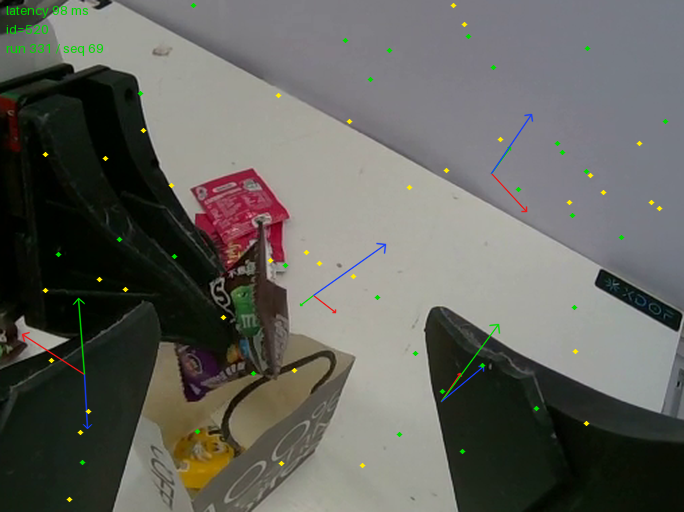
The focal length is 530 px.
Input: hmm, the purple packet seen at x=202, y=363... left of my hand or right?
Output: The lateral correction needed for the purple packet seen at x=202, y=363 is to the left.
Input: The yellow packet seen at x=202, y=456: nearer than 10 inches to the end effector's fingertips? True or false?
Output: True.
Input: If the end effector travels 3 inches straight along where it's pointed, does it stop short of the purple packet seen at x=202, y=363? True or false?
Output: False.
